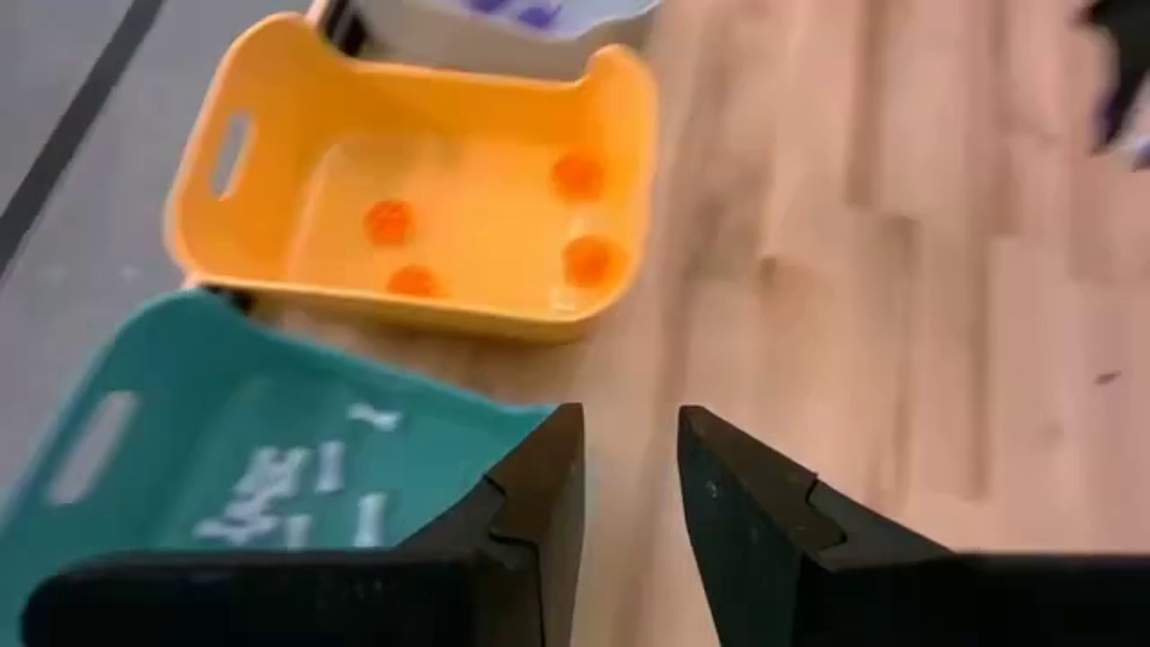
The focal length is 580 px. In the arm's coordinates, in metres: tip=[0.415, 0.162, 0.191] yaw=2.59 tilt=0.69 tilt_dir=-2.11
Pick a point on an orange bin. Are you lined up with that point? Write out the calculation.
Orange bin: pixel (428, 198)
Spot straight below the gripper: (608, 498)
Offset right in the image ≈ -0.101 m
Offset up in the image ≈ 0.167 m
Image right, in the arm's axes = (cos(yaw), sin(yaw)) = (cos(2.59), sin(2.59)) = (-0.852, 0.524)
Image up, in the arm's axes = (-sin(yaw), cos(yaw)) = (-0.524, -0.852)
Move = offset right × image right + offset up × image up = -0.101 × (-0.852, 0.524) + 0.167 × (-0.524, -0.852) = (-0.001, -0.195) m
New position = tip + move = (0.415, 0.162) + (-0.001, -0.195) = (0.414, -0.033) m
Length of the move = √((-0.001)² + (-0.195)²) = 0.195 m
Lined up (within 0.02 m)? 0.195 ≥ 0.02, so no
